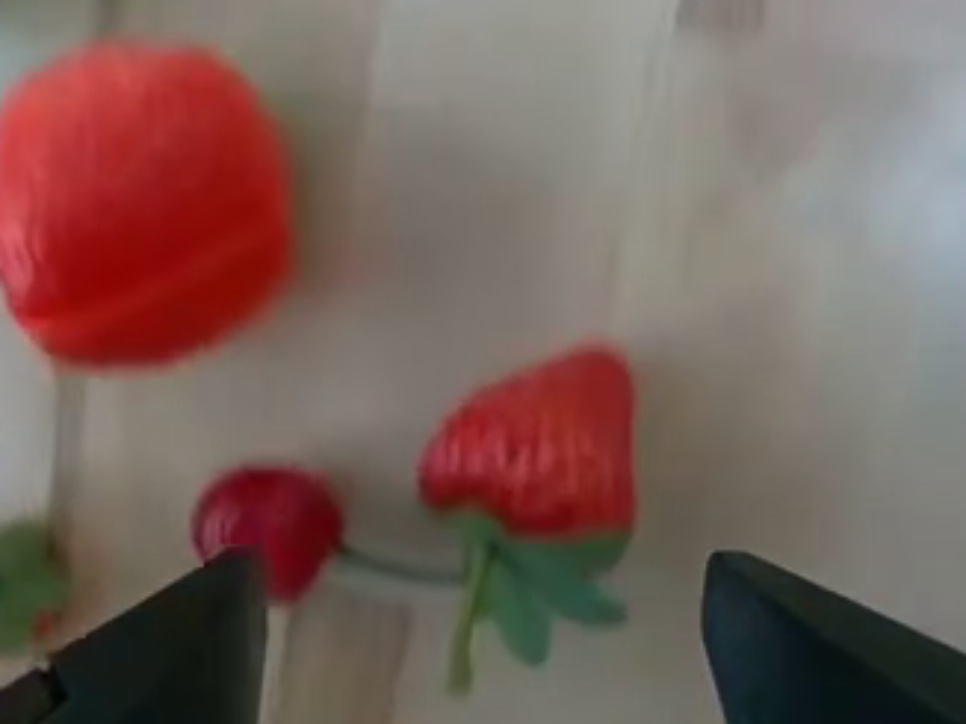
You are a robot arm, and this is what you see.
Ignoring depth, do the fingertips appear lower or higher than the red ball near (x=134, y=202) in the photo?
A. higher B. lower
B. lower
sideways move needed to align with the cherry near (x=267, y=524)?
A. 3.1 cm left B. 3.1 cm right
A. 3.1 cm left
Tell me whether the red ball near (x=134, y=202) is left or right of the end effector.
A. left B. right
A. left
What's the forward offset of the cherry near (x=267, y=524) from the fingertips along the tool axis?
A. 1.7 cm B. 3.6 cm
B. 3.6 cm
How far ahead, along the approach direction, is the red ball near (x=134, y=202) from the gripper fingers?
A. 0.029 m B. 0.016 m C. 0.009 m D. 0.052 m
A. 0.029 m
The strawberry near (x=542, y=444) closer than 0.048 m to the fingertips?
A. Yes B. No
A. Yes
